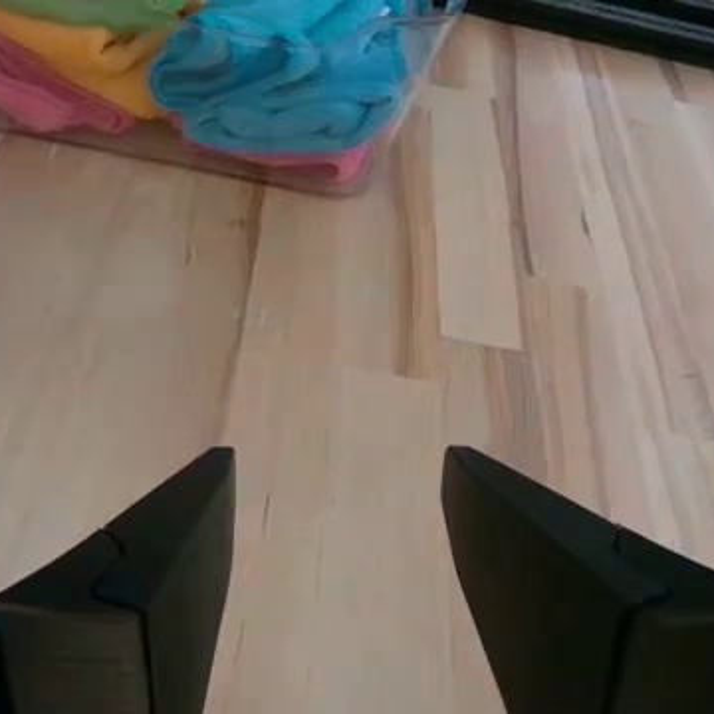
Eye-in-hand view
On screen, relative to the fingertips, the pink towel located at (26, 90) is higher.
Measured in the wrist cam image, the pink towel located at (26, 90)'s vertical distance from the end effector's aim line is 70 mm up.
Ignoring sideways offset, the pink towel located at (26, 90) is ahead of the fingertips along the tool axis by 243 mm.
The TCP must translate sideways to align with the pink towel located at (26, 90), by 138 mm to the left.
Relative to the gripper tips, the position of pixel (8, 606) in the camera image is lower.
